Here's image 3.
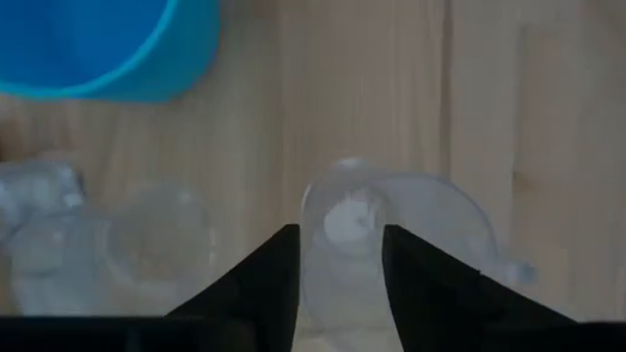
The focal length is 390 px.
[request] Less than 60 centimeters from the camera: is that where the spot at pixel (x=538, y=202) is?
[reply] yep
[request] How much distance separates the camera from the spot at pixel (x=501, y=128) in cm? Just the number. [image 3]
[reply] 26.8
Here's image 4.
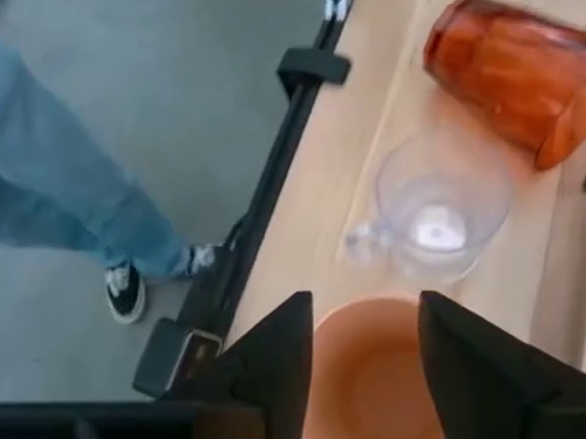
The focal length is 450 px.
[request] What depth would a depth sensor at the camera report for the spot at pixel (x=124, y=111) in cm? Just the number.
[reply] 159.0
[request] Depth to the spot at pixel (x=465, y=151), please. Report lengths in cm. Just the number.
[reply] 32.7
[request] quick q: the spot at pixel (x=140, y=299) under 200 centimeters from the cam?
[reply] yep
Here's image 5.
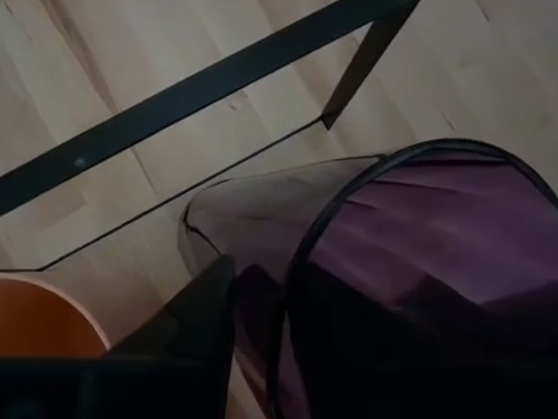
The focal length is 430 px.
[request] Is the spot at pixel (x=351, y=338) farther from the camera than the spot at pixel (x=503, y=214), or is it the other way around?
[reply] spot at pixel (x=503, y=214)
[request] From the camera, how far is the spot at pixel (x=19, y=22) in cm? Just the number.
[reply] 30.0
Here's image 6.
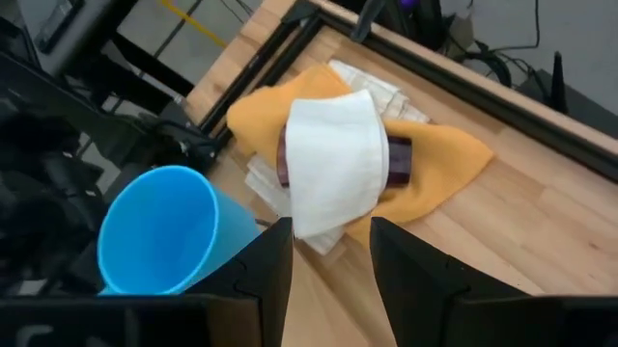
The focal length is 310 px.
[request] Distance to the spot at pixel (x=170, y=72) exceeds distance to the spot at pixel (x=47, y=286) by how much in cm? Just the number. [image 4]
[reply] 24.7
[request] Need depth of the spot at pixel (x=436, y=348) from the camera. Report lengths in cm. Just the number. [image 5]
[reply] 6.5
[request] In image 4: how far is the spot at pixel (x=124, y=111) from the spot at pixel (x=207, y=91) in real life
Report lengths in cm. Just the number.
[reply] 30.5
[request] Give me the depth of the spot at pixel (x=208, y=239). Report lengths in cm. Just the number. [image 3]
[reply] 26.2
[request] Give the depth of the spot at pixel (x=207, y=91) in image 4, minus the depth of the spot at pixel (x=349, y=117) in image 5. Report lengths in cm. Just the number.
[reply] 121.3
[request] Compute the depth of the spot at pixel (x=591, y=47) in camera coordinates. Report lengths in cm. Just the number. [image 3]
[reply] 26.5
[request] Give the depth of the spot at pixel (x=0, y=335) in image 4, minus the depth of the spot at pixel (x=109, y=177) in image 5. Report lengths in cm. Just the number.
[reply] 104.1
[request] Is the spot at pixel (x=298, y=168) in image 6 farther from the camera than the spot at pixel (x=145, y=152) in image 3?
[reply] yep
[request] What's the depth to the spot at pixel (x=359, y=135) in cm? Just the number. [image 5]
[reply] 31.7
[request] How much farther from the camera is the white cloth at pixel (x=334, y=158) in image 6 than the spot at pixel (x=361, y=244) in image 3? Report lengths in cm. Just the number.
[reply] 9.4
